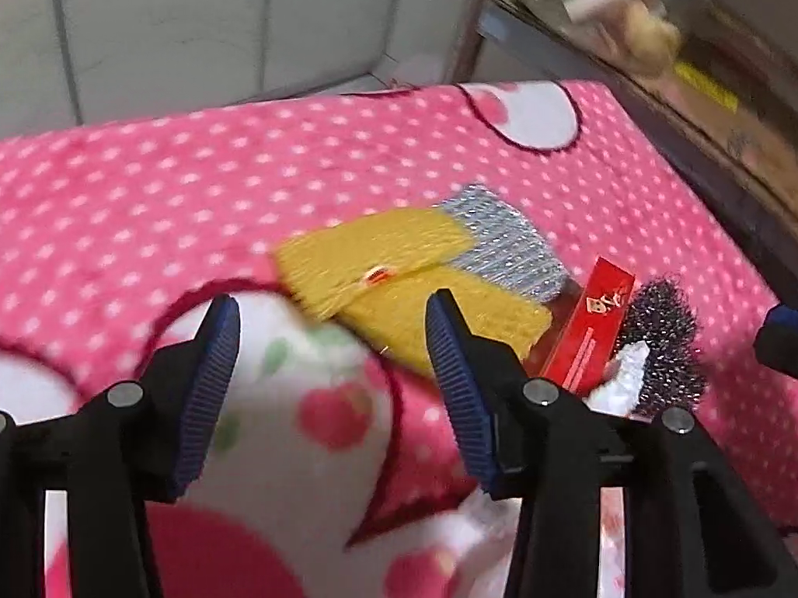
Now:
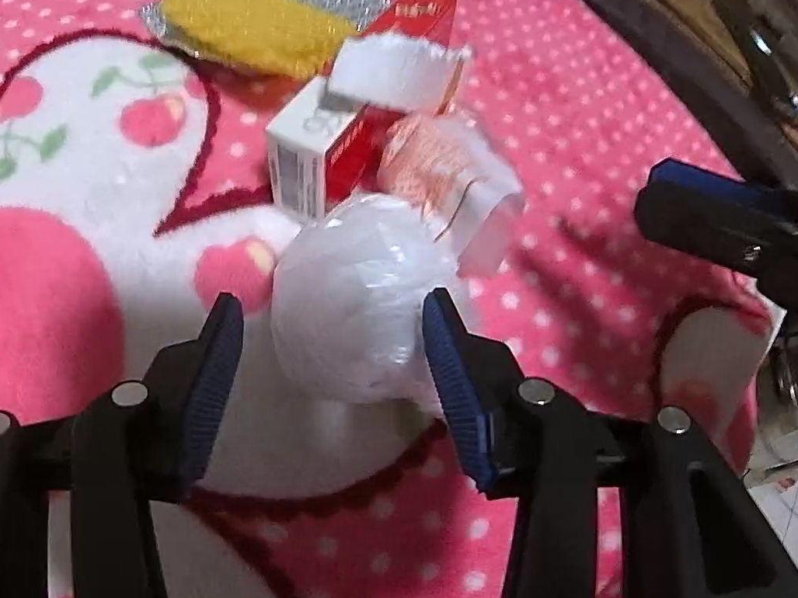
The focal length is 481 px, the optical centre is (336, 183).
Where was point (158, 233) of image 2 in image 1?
[349, 546]
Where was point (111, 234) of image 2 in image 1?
[302, 547]
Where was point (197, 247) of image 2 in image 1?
[387, 558]
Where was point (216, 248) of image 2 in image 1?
[405, 557]
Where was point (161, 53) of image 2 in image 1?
[335, 328]
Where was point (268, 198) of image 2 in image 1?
[452, 504]
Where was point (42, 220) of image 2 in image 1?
[224, 525]
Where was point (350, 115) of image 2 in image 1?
hidden
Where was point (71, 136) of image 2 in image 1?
[246, 424]
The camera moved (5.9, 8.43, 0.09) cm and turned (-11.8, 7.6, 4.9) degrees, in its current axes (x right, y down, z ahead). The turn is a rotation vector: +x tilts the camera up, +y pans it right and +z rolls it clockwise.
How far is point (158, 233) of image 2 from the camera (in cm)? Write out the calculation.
Match in image 1: (349, 546)
Lens distortion: too large to triangulate
Depth ≈ 16.5 cm
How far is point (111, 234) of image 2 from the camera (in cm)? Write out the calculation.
Match in image 1: (302, 547)
Lens distortion: too large to triangulate
Depth ≈ 16.0 cm
